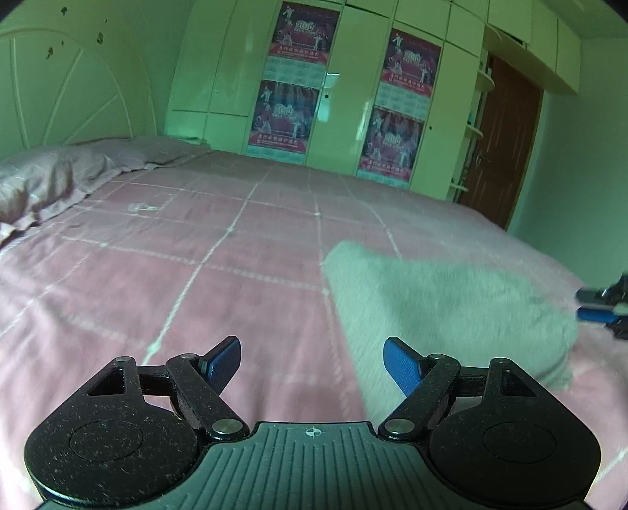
* **more distant of pixel (202, 239) / pixel (531, 202):** pixel (531, 202)
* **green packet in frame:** no
* **the pink bed at (157, 274) camera range:** 11.5 inches
* **real distance pixel (356, 408) to pixel (400, 80):** 82.0 inches
